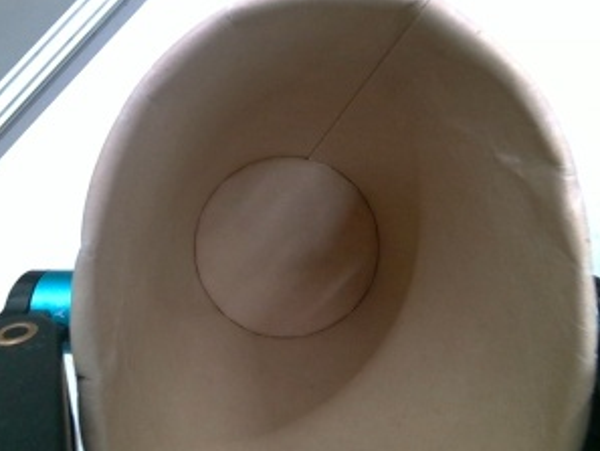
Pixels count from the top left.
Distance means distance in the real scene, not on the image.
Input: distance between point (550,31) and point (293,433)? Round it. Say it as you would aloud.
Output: Forty-three centimetres.
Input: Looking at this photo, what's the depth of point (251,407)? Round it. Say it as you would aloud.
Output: Eleven centimetres.
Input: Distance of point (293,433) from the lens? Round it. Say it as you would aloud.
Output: Eleven centimetres.
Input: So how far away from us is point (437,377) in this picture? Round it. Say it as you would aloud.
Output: Ten centimetres.
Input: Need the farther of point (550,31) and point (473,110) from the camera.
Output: Point (550,31).
